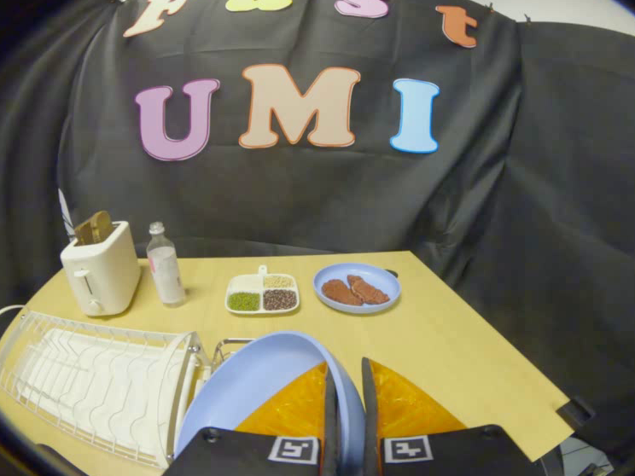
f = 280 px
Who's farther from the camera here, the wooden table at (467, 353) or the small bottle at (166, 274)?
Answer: the small bottle
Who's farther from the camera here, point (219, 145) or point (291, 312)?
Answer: point (219, 145)
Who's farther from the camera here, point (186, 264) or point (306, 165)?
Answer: point (306, 165)
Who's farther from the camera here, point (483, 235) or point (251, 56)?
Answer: point (483, 235)
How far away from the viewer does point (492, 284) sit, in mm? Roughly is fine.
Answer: around 944 mm
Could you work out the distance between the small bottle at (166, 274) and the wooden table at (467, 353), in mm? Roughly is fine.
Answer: around 631 mm
